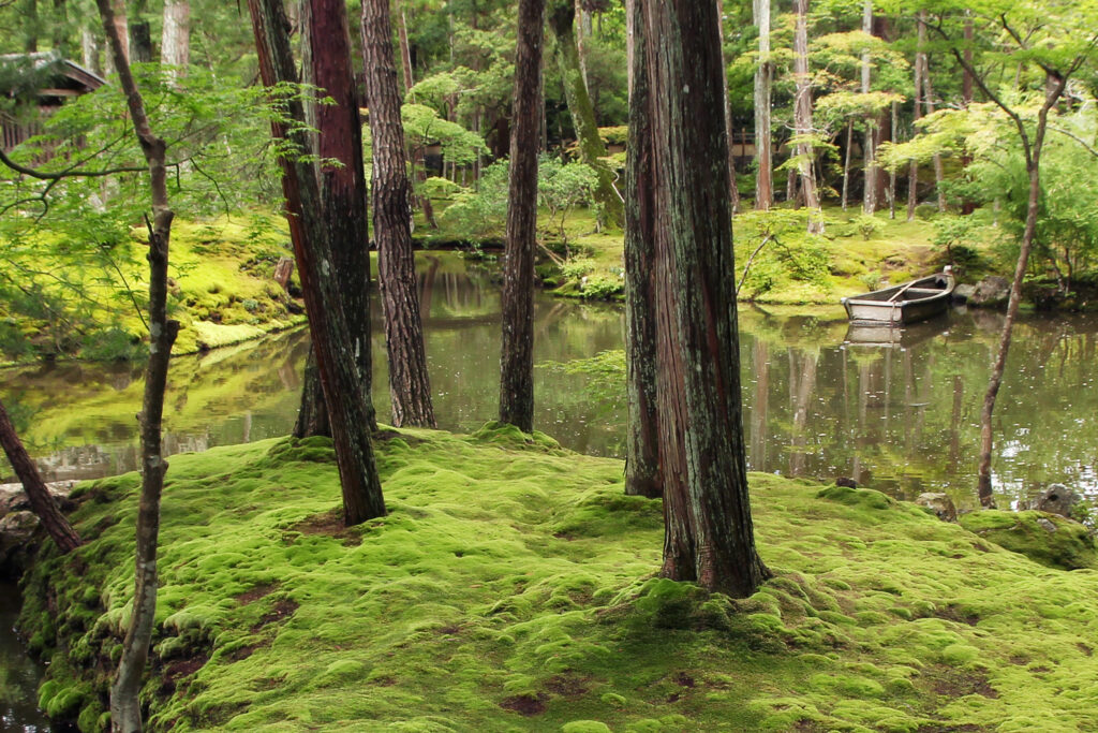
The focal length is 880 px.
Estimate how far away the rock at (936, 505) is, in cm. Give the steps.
Opposite edges: (918, 496), (956, 519)
Actual span ≈ 40.5 cm
Span in pixels = √((956 - 918)² + (519 - 496)²) = 44 px
Distance from the camera = focal length × actual span / span in pixels = 880 × 40.5 / 44 = 810.0 cm
